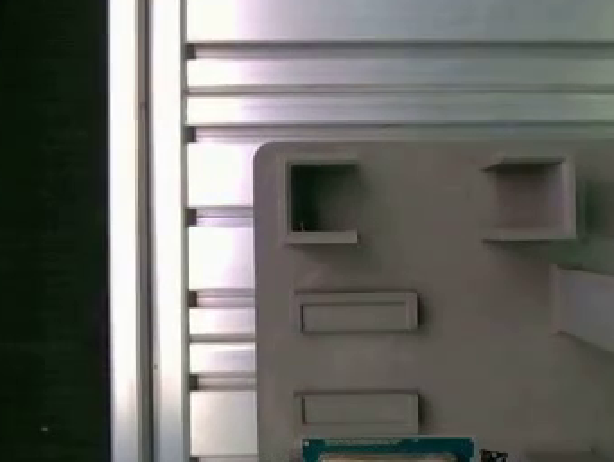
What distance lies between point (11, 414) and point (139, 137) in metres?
1.014

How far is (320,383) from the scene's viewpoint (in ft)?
1.110

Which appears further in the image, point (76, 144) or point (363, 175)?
point (76, 144)

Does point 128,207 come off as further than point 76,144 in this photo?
No

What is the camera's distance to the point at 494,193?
33.6cm

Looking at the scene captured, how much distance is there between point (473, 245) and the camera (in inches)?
13.24

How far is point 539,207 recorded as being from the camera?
12.84 inches

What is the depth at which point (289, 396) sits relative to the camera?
33.8cm

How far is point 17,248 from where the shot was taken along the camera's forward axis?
1.209 metres

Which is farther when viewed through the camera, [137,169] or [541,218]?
[137,169]

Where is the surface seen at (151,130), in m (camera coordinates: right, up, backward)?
(-0.075, 0.049, -0.349)

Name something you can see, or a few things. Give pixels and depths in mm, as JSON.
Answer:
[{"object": "gray tray", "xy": [456, 263], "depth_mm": 337}]

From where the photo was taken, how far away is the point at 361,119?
34.5cm

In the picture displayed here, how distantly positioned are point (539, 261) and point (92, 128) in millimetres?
1004

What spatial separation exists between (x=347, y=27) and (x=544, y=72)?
0.100 metres

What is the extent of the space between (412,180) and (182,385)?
148mm

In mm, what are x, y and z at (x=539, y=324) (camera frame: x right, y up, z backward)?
(112, -45, -336)

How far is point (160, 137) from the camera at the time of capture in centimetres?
34.7
